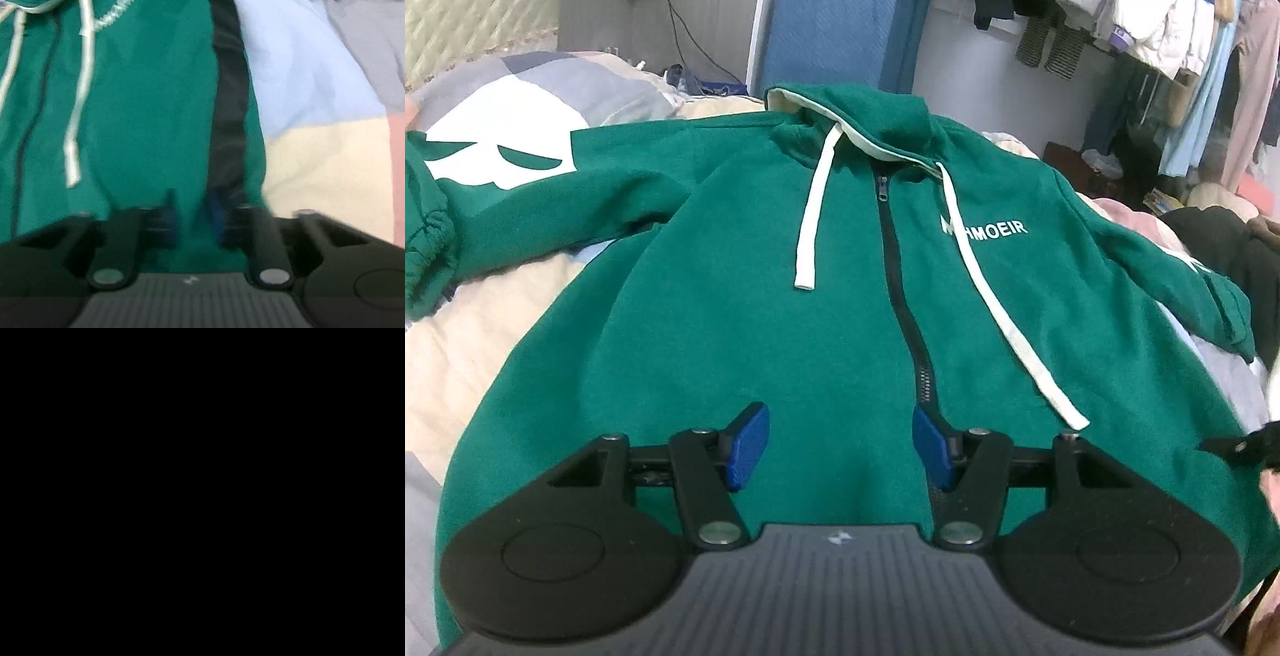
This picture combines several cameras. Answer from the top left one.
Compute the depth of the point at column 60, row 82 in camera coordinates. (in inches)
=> 12.5 inches
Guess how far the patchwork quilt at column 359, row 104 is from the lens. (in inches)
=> 7.1 inches
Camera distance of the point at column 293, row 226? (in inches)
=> 3.5 inches
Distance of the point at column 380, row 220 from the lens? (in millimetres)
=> 150 millimetres
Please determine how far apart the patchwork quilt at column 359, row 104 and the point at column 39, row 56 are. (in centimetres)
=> 43.8 centimetres
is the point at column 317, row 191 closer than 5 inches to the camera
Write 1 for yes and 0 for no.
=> 0
